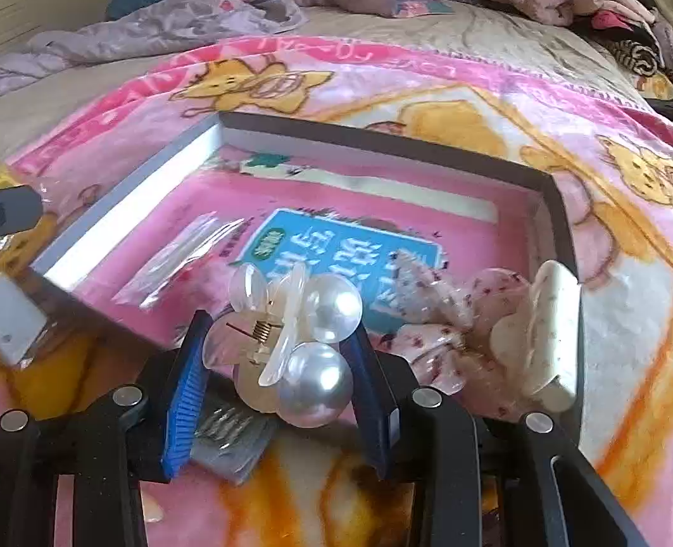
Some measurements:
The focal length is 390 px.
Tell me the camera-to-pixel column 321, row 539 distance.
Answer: Around 14.2 cm
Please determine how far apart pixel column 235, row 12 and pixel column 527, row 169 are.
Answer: Around 79.4 cm
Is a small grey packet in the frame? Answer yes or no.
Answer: Yes
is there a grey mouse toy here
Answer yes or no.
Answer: No
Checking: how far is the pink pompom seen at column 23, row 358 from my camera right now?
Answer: I don't see a pink pompom.
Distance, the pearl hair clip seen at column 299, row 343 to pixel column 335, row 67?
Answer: Around 53.7 cm
